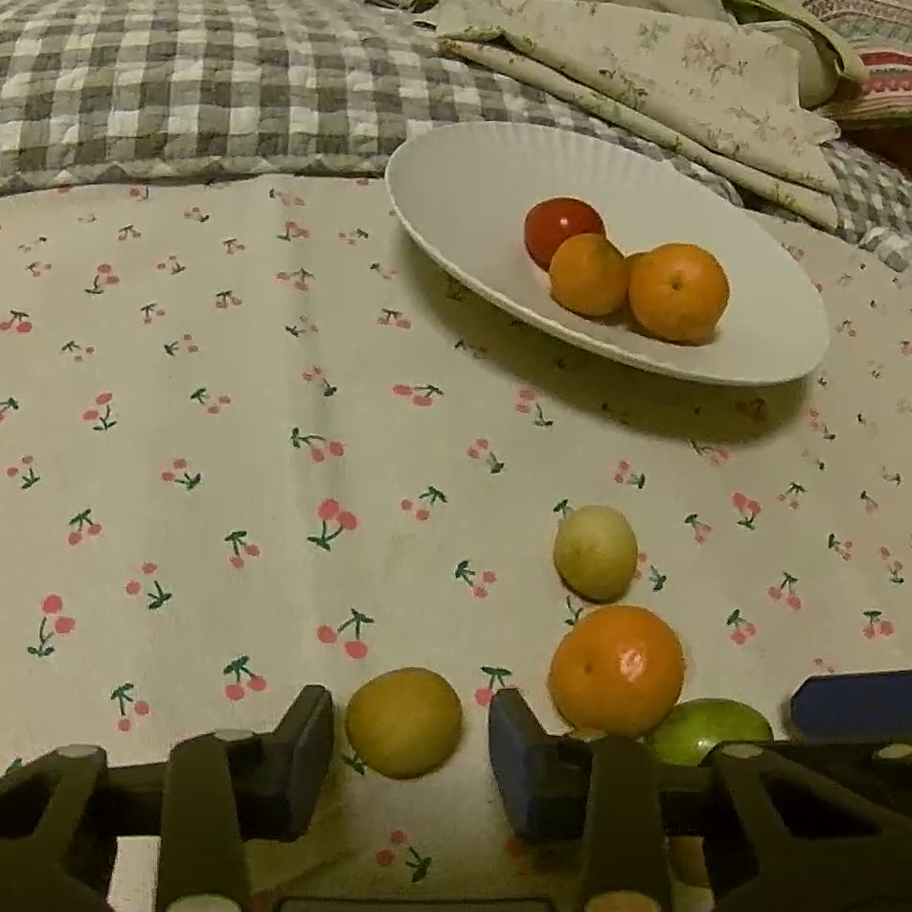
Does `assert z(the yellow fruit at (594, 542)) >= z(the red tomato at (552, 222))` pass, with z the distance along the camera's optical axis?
no
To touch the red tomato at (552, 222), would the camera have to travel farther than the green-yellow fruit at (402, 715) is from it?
yes
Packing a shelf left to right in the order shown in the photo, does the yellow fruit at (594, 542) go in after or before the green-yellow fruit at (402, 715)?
after
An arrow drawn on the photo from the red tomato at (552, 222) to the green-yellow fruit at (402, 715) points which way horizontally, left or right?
left
